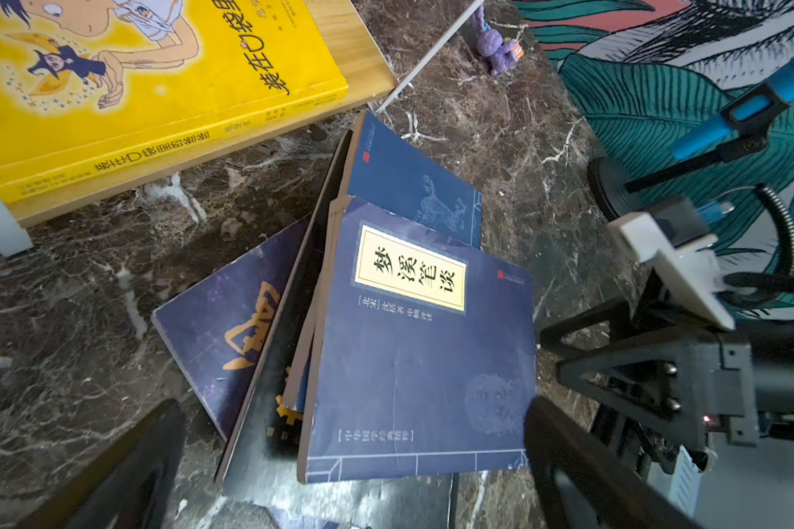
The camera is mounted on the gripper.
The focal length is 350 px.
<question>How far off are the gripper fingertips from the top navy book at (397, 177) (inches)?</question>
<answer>6.9 inches.</answer>
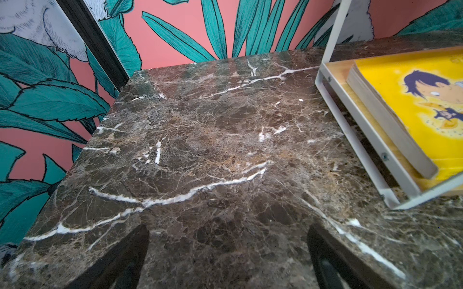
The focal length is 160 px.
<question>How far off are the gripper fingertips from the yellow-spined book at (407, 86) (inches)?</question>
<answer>9.1 inches.</answer>
